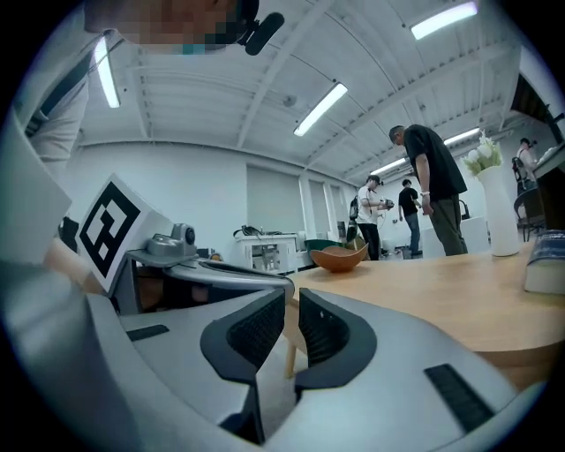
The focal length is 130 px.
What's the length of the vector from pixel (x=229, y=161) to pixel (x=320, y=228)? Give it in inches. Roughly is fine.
About 113 in
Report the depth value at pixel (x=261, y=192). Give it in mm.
About 2930 mm
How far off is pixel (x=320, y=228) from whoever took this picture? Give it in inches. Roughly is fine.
About 148 in
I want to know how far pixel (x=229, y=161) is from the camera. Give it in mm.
About 2509 mm
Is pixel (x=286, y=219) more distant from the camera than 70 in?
Yes
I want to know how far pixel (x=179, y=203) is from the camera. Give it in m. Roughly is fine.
About 1.93 m
